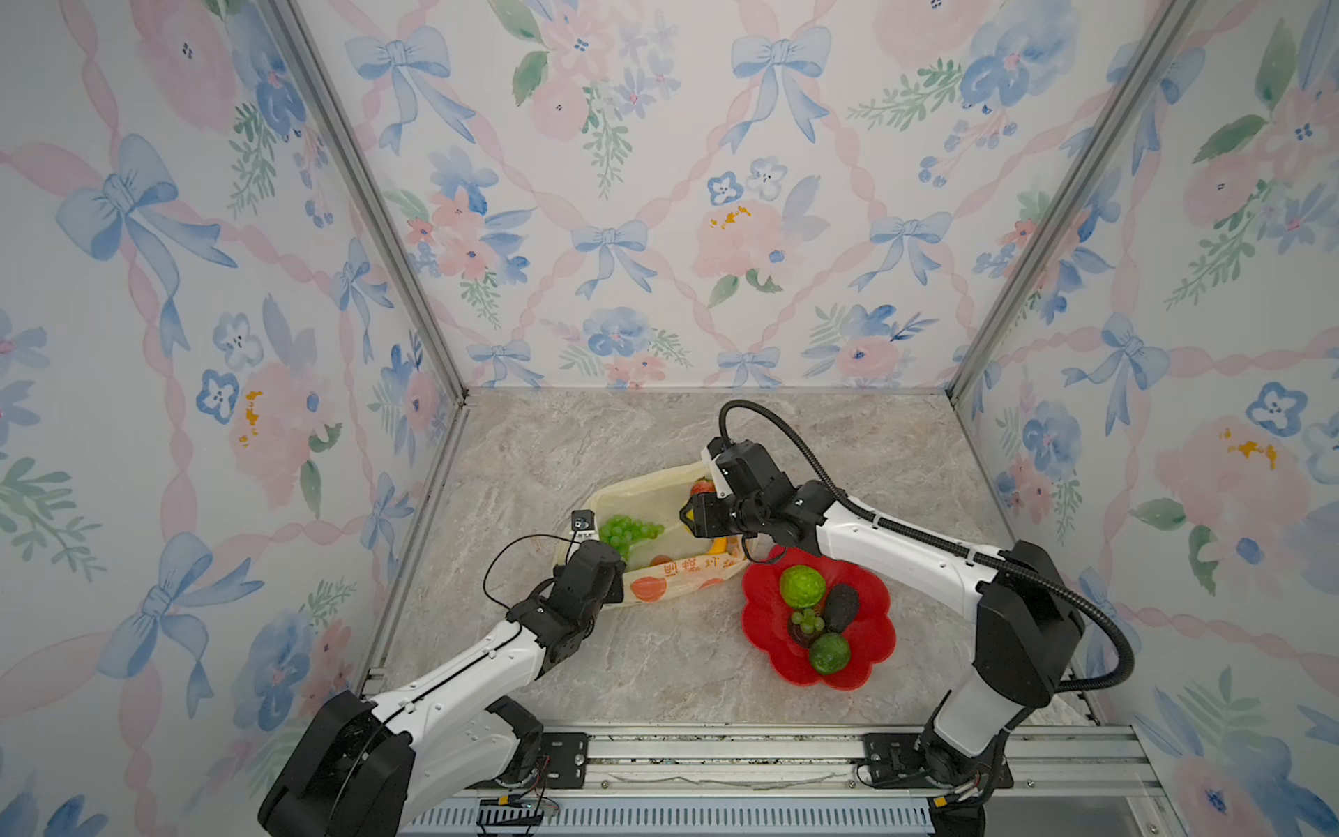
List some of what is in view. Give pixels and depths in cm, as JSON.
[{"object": "aluminium base rail frame", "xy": [734, 779], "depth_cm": 74.3}]
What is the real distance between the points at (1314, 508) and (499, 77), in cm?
115.0
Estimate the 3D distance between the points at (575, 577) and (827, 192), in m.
0.773
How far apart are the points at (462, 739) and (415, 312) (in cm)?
81.3
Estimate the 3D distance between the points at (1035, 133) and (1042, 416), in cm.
48.5
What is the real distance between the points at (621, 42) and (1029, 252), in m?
0.802
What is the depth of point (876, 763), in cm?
74.9
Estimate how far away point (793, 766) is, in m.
0.763
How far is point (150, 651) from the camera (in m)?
0.530
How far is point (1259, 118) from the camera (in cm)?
61.7
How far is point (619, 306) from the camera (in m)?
1.090
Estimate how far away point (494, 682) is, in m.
0.530
